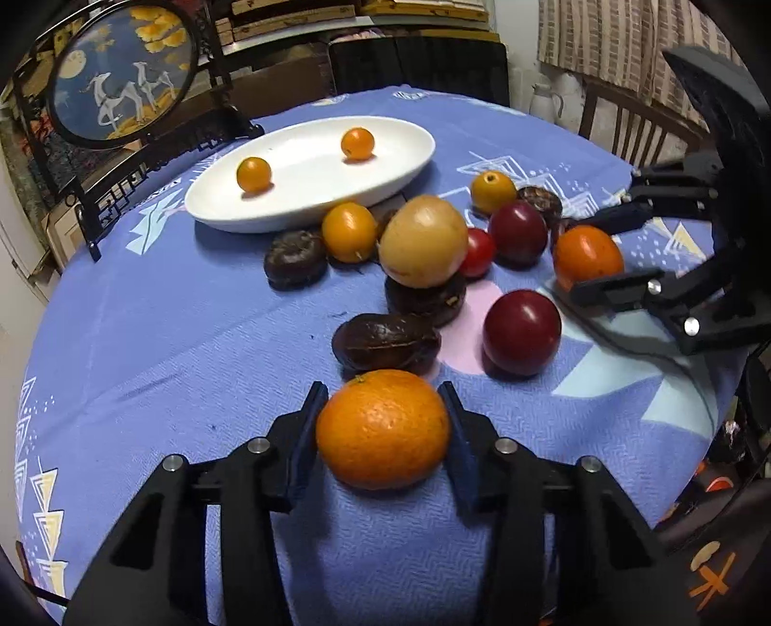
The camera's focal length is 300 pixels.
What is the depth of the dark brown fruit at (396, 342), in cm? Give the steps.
True size ≈ 4.4 cm
Edge pixels: (331, 342), (440, 343)
Apparent size = √((440 − 331)² + (343 − 342)²) = 109 px
Depth = focal length × true size ÷ apparent size = 300 × 4.4 ÷ 109 = 12.1 cm
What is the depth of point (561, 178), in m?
0.249
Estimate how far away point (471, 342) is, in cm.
14.2
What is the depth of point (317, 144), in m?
0.327
